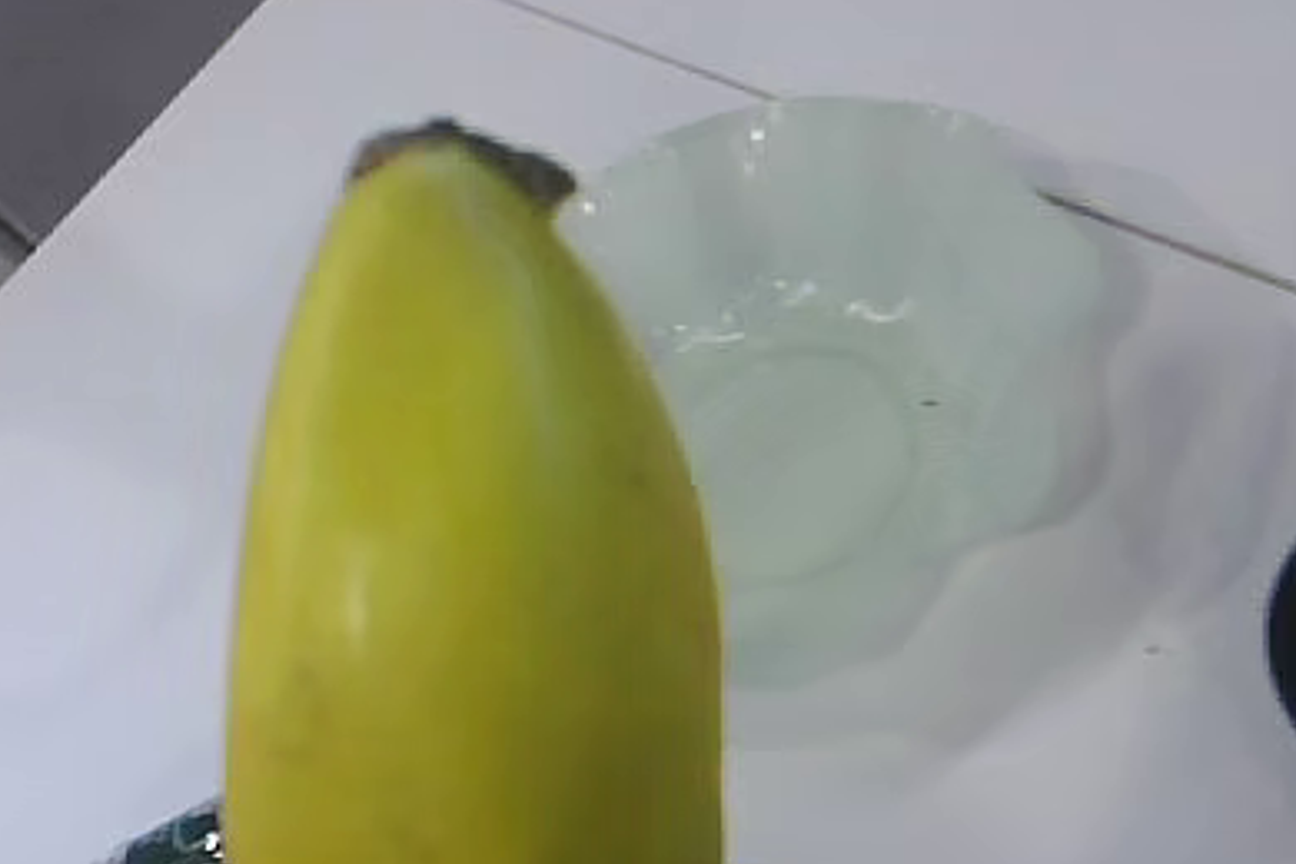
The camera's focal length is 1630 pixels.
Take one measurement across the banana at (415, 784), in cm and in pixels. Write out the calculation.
Actual span ≈ 3.0 cm
Opposite edges: (227, 784), (719, 784)
Apparent span = 719 - 227 = 492 px
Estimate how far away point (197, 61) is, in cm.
140.2
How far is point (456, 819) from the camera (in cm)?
9.0
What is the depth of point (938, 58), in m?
0.598
